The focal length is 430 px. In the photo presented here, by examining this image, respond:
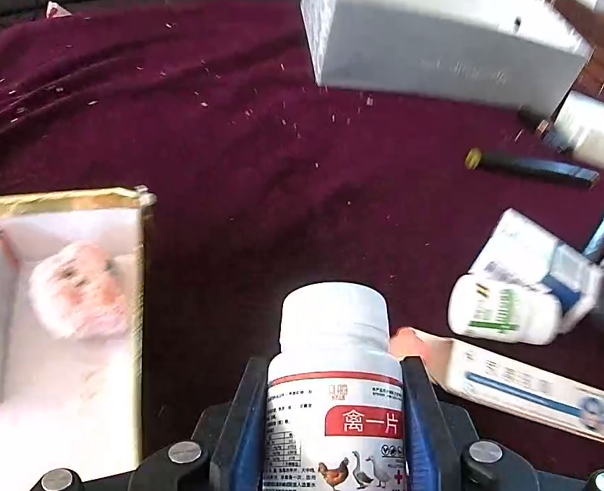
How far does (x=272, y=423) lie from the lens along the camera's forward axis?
0.308 feet

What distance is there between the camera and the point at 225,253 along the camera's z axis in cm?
24.3

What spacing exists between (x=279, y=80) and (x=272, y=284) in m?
0.234

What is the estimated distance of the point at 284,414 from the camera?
0.303ft

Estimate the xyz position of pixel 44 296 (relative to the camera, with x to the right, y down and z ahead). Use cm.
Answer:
(-12.1, 2.3, 17.5)

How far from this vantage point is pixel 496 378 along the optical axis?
189 millimetres

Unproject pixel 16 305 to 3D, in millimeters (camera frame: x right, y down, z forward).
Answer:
(-156, 30, 196)

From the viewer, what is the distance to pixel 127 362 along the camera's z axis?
0.187m

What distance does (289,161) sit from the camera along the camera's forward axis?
0.307 metres

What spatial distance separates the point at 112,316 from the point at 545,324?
222mm

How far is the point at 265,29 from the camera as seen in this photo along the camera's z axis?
467mm

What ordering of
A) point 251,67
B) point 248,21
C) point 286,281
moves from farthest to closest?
1. point 248,21
2. point 251,67
3. point 286,281

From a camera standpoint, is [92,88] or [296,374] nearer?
[296,374]

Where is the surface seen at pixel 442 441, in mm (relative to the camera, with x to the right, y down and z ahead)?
(27, 39, 75)

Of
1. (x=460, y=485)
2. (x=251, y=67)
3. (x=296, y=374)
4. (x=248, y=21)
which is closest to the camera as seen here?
(x=460, y=485)

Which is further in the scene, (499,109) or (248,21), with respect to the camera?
(248,21)

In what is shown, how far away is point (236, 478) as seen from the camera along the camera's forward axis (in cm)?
7.1

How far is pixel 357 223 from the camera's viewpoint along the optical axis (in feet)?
0.893

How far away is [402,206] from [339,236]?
0.184 feet

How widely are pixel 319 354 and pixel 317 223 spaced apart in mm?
177

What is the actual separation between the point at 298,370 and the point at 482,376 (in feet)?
0.442

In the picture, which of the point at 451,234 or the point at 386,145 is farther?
the point at 386,145
